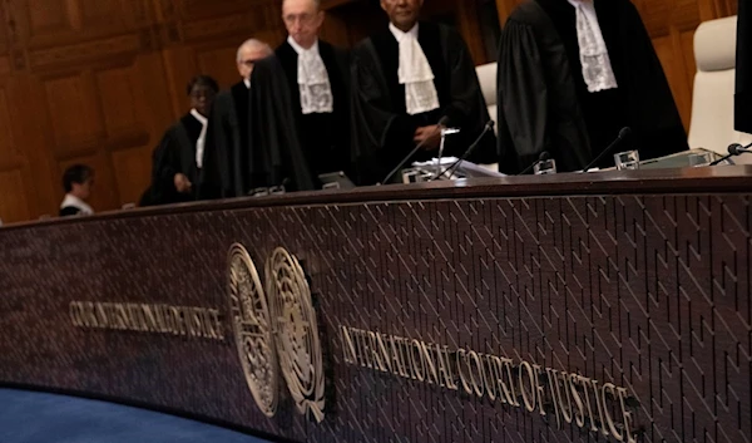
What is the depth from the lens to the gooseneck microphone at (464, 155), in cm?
495.5
